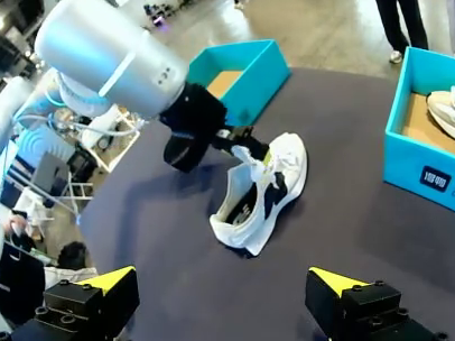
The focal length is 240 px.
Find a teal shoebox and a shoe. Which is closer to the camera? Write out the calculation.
Teal shoebox: at (243, 73), depth ≈ 59.1 cm
Shoe: at (260, 190), depth ≈ 42.5 cm
Depths: 42.5 < 59.1
Closer: shoe
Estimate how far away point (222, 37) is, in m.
3.398
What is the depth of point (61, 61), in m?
0.184
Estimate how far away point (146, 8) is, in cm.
542.2
